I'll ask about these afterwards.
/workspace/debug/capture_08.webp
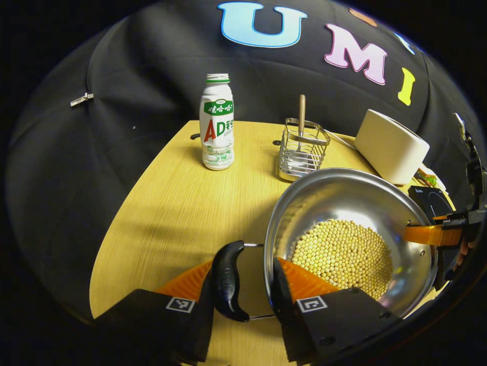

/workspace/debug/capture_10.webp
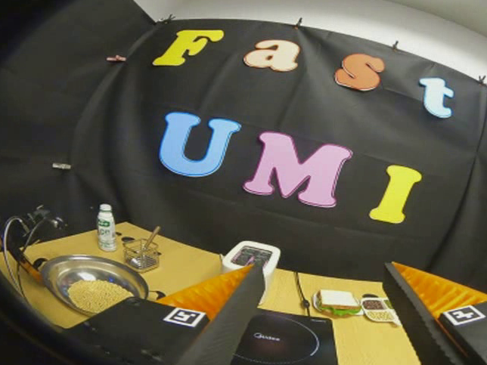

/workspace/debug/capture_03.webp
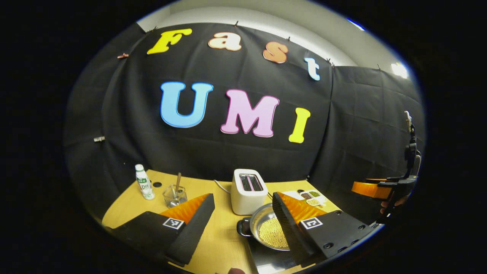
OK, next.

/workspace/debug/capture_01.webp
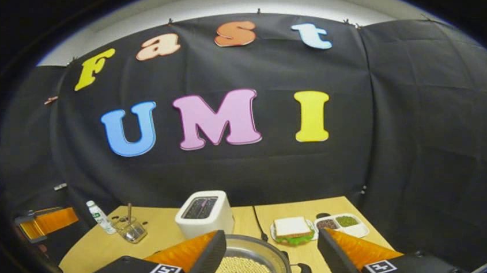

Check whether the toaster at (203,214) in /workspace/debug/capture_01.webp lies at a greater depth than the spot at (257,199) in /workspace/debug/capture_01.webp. no
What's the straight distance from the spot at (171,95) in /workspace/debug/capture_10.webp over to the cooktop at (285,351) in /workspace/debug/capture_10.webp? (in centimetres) 108.8
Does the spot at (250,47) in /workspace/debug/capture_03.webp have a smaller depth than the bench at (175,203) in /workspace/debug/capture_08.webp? no
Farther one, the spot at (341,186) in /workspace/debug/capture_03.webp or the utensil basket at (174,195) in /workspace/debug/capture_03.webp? spot at (341,186) in /workspace/debug/capture_03.webp
